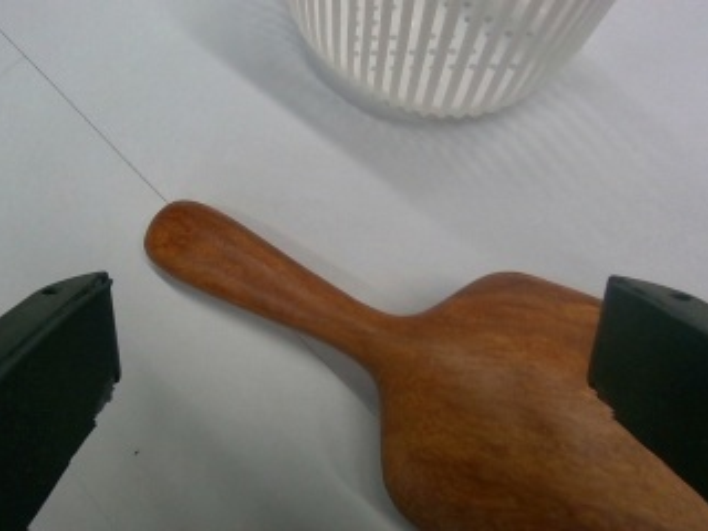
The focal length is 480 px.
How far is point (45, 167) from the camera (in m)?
0.209
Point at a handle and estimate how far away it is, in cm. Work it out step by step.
Position in the image: (202, 246)
Endpoints: (255, 313), (283, 256)
Size in pixels = sqrt((283 - 255)**2 + (313 - 256)**2) = 64 px
Physical size ~ 2.2 cm
Depth = focal length * physical size / size in pixels = 480 * 2.2 / 64 = 16.5 cm
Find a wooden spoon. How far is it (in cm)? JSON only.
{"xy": [512, 456], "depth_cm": 12.2}
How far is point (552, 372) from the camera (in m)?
0.127
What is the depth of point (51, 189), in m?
0.205
